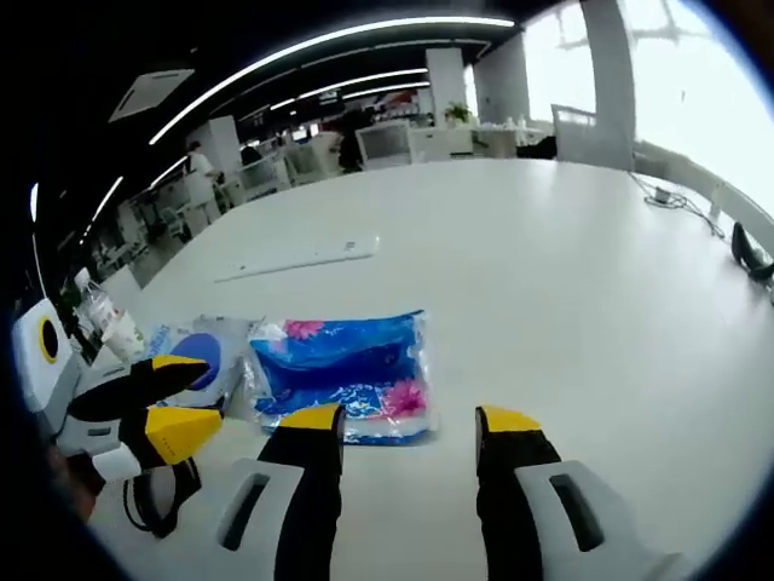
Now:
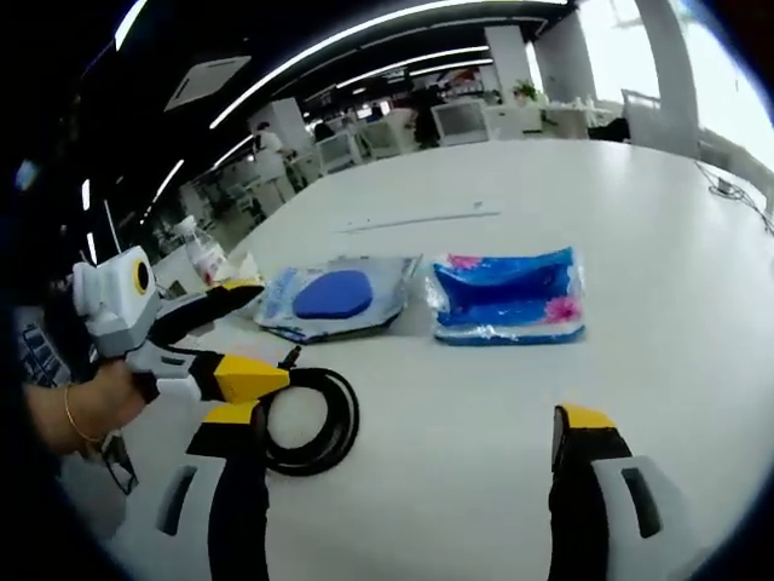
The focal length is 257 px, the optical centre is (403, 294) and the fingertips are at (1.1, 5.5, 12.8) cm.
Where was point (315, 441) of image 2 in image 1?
[169, 516]
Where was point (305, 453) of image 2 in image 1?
[164, 525]
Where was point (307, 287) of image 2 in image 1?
[173, 350]
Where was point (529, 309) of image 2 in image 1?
[366, 396]
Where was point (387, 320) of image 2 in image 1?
[217, 401]
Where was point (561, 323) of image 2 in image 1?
[403, 420]
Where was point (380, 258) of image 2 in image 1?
[233, 319]
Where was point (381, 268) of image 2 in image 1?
[233, 330]
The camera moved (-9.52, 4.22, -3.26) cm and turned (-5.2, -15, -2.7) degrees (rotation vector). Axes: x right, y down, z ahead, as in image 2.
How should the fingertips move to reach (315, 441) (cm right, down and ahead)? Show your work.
Match in image 1: (169, 516)
Lens distortion: too large to triangulate
Depth ≈ 16.3 cm
Right of the camera ≈ -6.7 cm
Down from the camera ≈ 11.1 cm
From the fingertips = (right, down, depth) − fingertips = (-6.7, 11.1, 16.3) − (1.1, 5.5, 12.8) = (-7.8, 5.6, 3.5) cm
Between the fingers? no
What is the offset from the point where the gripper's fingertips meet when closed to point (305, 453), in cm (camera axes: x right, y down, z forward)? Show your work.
Match in image 1: (164, 525)
Lens distortion: too large to triangulate
Depth ≈ 15.7 cm
Right of the camera ≈ -7.5 cm
Down from the camera ≈ 12.1 cm
From the fingertips = (right, down, depth) − fingertips = (-7.5, 12.1, 15.7) − (1.1, 5.5, 12.8) = (-8.6, 6.6, 2.9) cm
Between the fingers? no
